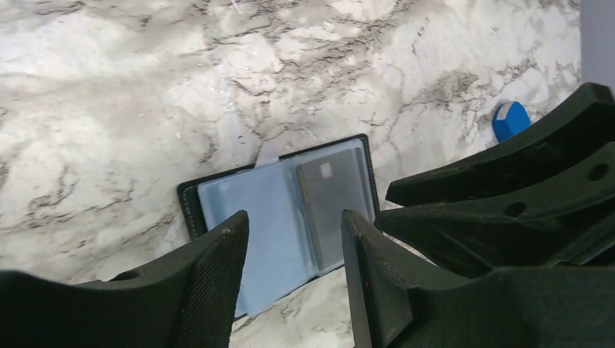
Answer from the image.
the open card holder located at [272, 225] observed depth (centimetres):
22.1
the surface at [163, 121] distance to camera (centimetres):
18.9
the surface at [395, 111] depth beyond the surface at [374, 318] (centimetres):
21.2
the surface at [438, 277] camera range (centimetres):
7.0
distance camera to the surface at [143, 130] (centimetres):
18.3
